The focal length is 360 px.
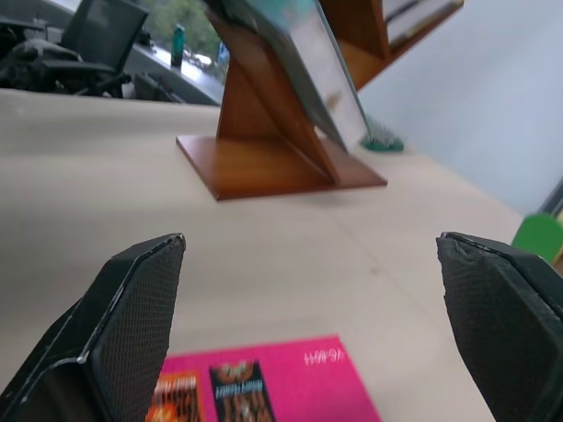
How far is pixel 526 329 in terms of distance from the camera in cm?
6.5

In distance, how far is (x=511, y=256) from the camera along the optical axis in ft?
0.24

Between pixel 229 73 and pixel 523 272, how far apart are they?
1.574 feet

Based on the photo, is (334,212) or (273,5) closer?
(273,5)

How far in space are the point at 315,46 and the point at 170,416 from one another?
0.30m

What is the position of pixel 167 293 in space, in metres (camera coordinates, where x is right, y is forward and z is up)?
(-0.028, 0.090, -0.021)

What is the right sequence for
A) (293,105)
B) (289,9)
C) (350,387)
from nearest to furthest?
1. (350,387)
2. (289,9)
3. (293,105)

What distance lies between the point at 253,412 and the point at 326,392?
46 mm

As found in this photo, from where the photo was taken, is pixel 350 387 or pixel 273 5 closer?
pixel 350 387

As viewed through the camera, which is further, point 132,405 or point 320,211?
point 320,211

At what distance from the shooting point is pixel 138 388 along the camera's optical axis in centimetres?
7.0

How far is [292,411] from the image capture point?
193mm

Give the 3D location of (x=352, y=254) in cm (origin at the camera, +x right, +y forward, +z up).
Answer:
(7.8, 39.9, -4.8)

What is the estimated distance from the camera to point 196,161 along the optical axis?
46.9 centimetres

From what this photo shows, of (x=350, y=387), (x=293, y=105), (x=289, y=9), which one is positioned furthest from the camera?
(x=293, y=105)

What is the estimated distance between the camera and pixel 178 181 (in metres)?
0.43

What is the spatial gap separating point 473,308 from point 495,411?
0.02 m

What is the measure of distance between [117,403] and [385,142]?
730mm

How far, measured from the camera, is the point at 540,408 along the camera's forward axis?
0.201 feet

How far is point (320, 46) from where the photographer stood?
32.7cm

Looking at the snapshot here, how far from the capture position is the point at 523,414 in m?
0.07

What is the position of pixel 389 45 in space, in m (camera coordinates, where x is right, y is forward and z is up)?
(0.140, 0.467, 0.215)

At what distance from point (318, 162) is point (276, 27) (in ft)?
0.77
